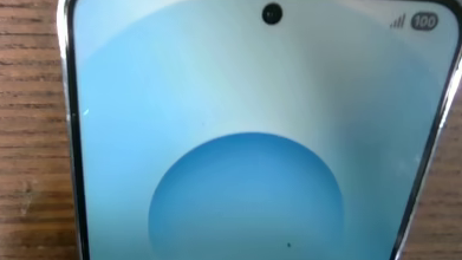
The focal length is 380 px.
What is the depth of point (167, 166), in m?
0.08
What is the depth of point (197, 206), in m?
0.08
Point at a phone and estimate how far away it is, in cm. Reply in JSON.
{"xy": [261, 88], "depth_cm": 7.3}
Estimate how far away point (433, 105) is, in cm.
7.8
